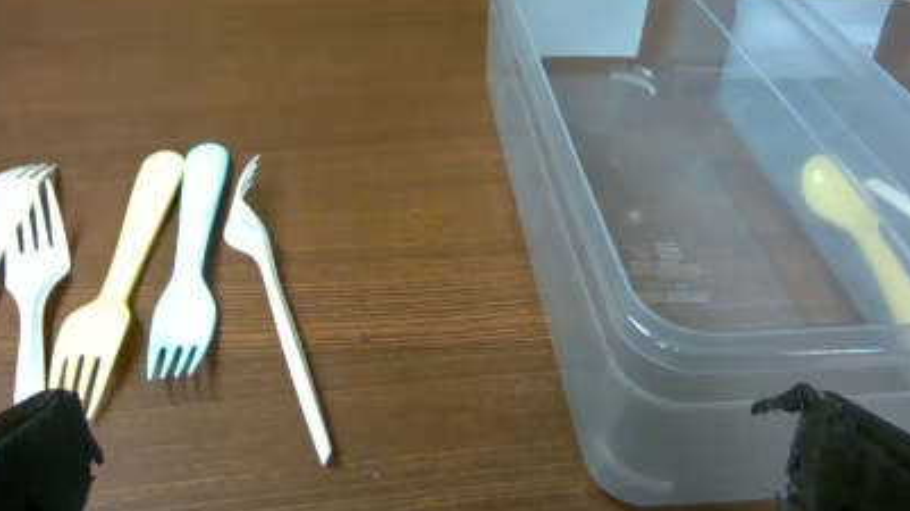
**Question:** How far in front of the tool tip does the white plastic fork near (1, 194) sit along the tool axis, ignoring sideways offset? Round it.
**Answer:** The white plastic fork near (1, 194) is 24 centimetres ahead.

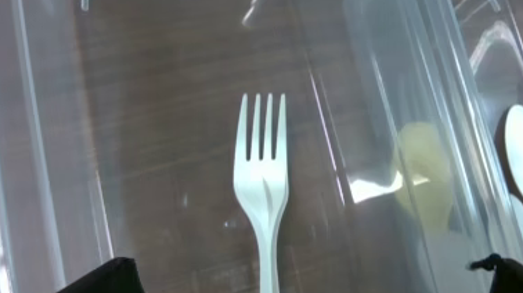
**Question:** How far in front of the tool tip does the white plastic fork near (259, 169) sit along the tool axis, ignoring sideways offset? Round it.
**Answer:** The white plastic fork near (259, 169) is 12 centimetres ahead.

